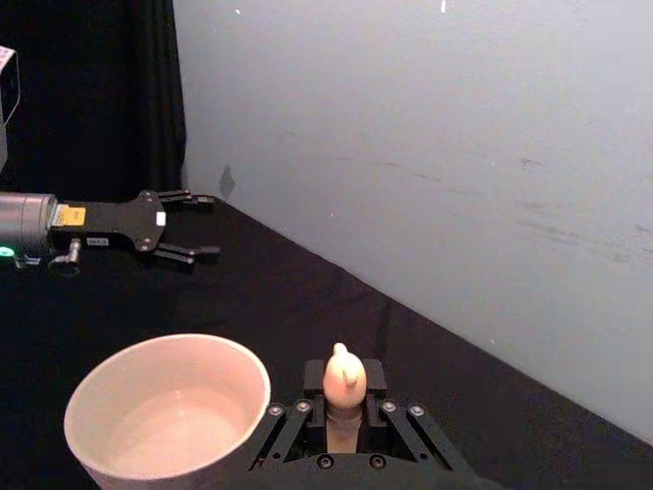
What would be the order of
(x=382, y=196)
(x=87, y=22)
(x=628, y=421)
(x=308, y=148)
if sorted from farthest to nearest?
(x=87, y=22), (x=308, y=148), (x=382, y=196), (x=628, y=421)

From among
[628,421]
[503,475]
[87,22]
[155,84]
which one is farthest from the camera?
[155,84]

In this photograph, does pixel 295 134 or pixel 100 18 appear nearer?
pixel 295 134

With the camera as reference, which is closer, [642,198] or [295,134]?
[642,198]

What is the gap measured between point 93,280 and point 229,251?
0.197 m

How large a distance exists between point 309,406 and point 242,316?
36.4cm

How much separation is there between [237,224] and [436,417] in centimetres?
51.7

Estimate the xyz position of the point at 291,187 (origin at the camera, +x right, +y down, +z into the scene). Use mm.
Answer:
(-57, -100, 695)

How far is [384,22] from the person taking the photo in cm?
48.4

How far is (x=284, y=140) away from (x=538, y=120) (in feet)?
1.347

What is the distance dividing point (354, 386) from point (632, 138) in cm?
33.7

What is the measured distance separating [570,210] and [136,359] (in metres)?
0.401

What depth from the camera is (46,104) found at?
79.2cm

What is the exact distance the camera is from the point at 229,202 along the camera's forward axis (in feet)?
2.867

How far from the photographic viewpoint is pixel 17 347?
1.304 ft

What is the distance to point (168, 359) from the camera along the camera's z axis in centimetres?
32.5

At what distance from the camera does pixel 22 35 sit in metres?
0.736

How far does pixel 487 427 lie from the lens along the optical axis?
1.180 feet

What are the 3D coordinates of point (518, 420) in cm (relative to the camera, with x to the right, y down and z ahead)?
(18.0, 16.2, 36.9)

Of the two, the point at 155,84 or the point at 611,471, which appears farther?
the point at 155,84

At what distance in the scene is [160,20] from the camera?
2.815 ft

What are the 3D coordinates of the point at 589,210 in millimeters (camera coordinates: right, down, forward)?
(241, -31, 362)

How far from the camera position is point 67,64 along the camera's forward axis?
0.796 meters
